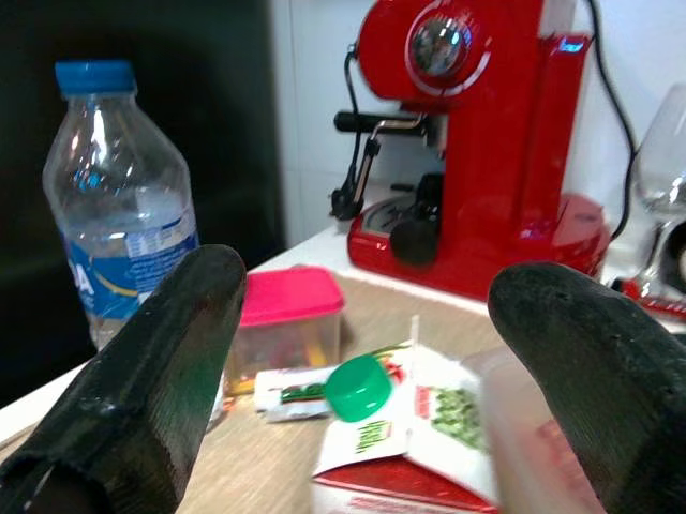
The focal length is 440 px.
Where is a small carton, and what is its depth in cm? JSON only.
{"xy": [415, 457], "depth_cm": 16.0}
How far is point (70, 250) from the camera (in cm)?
19.5
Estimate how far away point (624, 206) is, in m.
0.437
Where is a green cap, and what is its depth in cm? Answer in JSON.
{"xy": [358, 388], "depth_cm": 17.4}
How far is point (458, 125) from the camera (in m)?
0.371
